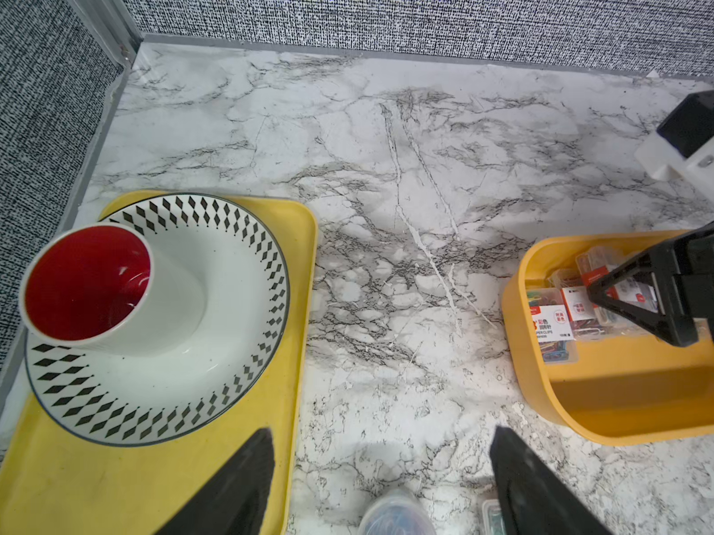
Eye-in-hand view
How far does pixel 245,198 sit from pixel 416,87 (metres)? Estimated: 0.267 metres.
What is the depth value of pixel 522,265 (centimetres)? Looks like 25.1 centimetres.
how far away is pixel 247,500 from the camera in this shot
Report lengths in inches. Its depth is about 3.1 inches.
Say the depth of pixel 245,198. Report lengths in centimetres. Depth: 33.0 centimetres.
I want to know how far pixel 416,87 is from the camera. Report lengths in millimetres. Around 405 millimetres.
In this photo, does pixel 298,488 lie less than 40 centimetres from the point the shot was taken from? yes
